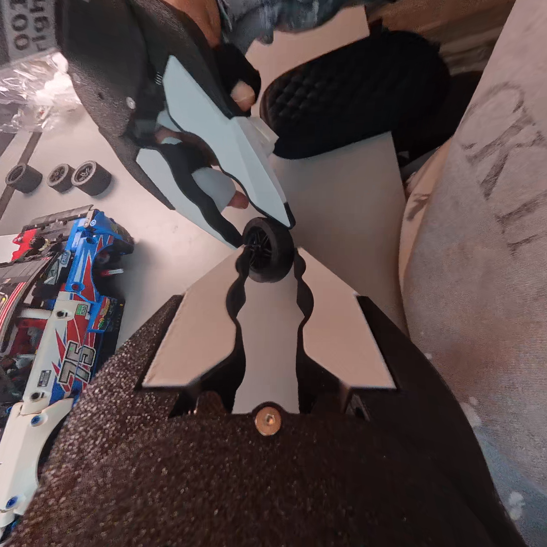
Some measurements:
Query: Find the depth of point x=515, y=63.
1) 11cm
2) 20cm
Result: 1) 11cm
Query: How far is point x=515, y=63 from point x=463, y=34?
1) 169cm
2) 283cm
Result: 1) 169cm
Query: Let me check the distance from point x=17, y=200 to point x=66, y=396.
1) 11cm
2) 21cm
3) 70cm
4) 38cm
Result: 4) 38cm
